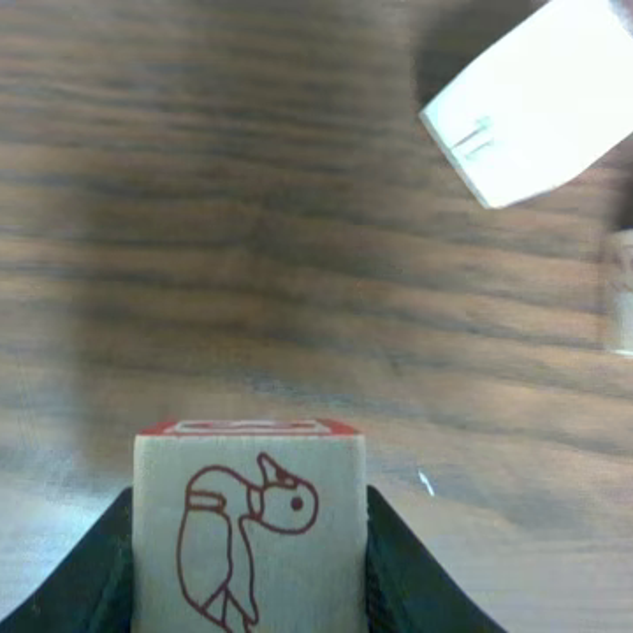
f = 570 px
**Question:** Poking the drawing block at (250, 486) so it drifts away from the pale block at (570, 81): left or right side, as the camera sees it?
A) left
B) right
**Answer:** B

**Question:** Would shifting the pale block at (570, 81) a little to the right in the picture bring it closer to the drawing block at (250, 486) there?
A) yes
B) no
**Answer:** B

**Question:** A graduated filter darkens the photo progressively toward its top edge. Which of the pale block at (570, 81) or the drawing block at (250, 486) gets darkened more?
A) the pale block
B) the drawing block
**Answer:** A

